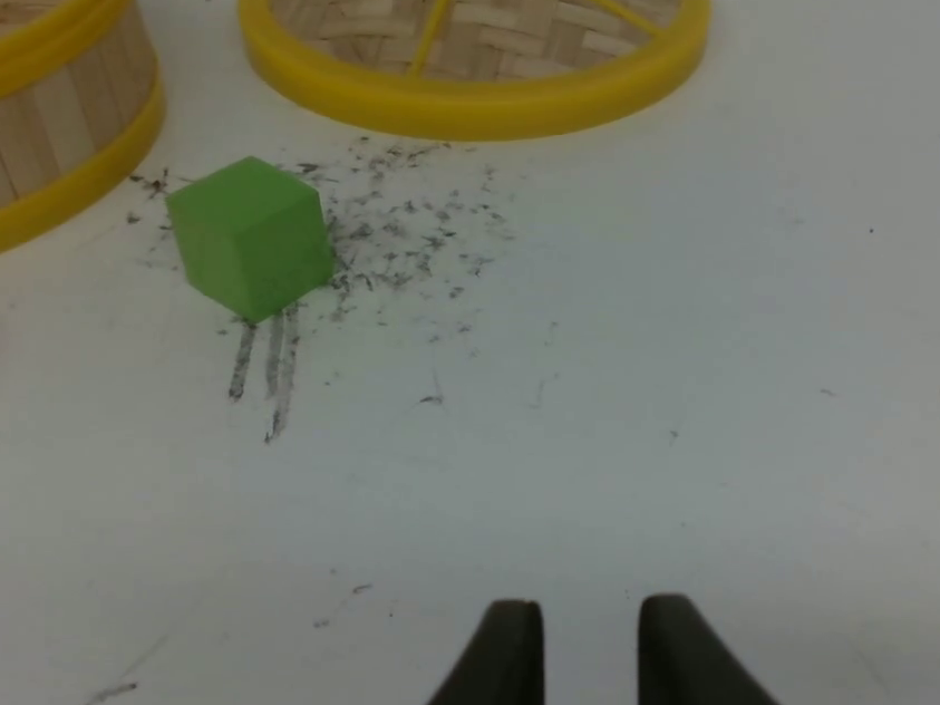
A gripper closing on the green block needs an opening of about 5 cm.
